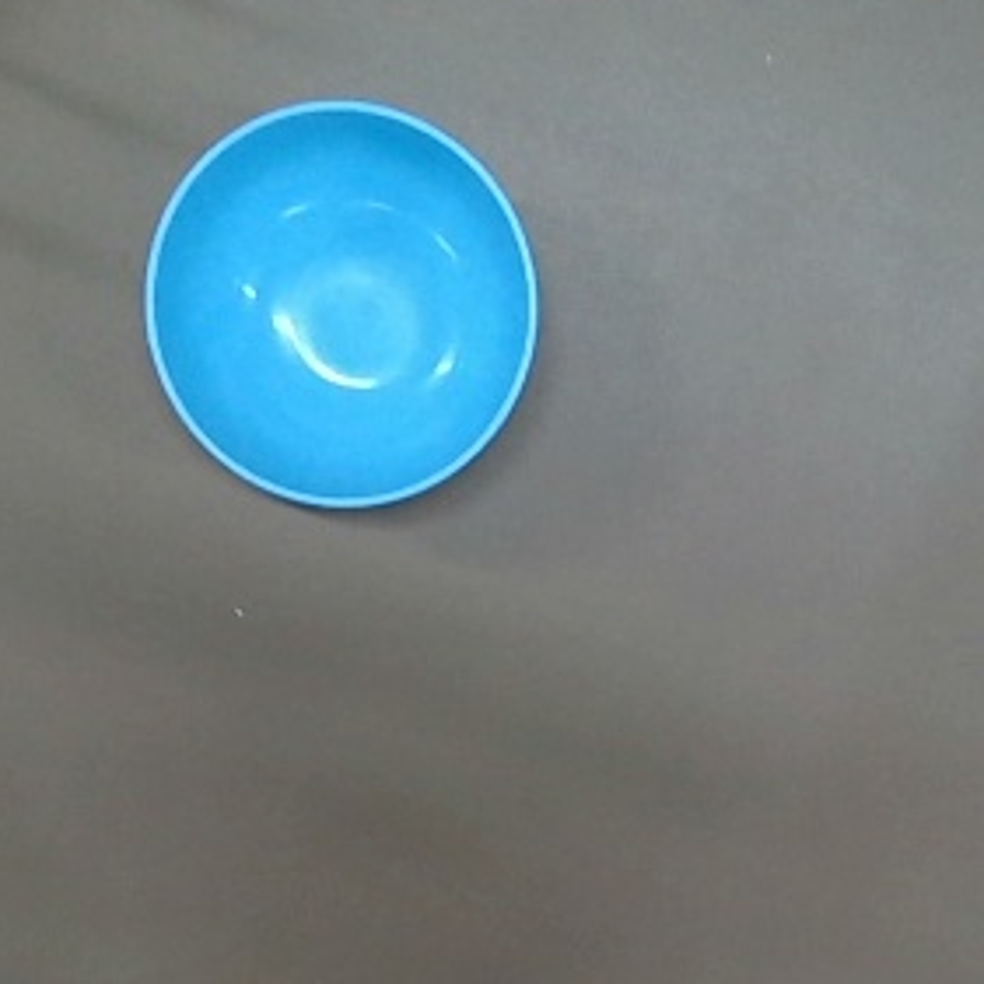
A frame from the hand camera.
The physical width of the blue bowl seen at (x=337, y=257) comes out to 13.4 centimeters.
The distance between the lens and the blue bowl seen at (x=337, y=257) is 49.1 centimeters.
